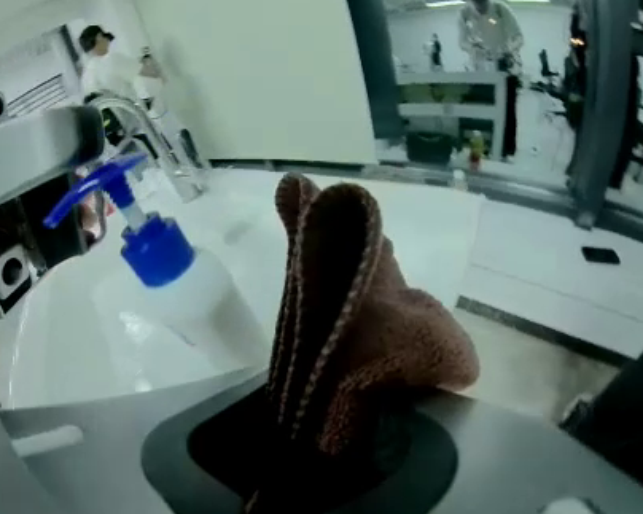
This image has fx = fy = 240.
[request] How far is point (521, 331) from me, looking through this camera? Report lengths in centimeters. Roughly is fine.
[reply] I'd estimate 79 centimeters.
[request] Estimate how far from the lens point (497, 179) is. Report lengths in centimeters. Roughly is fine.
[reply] Estimated at 88 centimeters.
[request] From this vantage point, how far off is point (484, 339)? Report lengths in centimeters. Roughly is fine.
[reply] Estimated at 83 centimeters.
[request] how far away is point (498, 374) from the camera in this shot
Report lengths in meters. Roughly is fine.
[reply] Approximately 0.73 meters.
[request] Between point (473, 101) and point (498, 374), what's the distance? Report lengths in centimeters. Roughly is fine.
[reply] The distance is about 168 centimeters.
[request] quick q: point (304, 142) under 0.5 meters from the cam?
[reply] no
